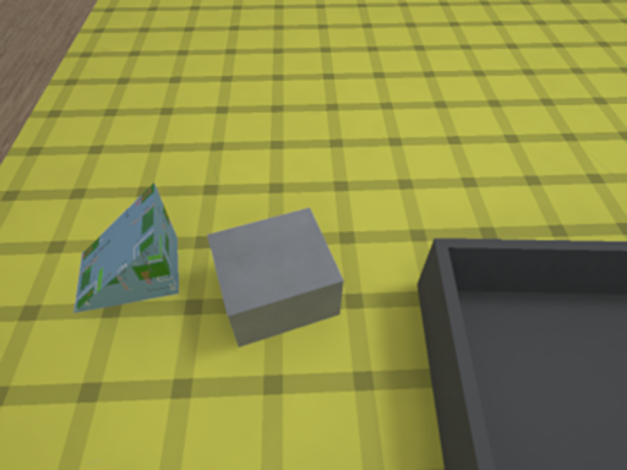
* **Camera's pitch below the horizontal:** 52°
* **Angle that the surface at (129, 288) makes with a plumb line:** 0°
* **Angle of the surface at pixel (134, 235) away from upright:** 49°
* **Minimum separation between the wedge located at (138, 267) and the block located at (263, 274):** 0.027 metres
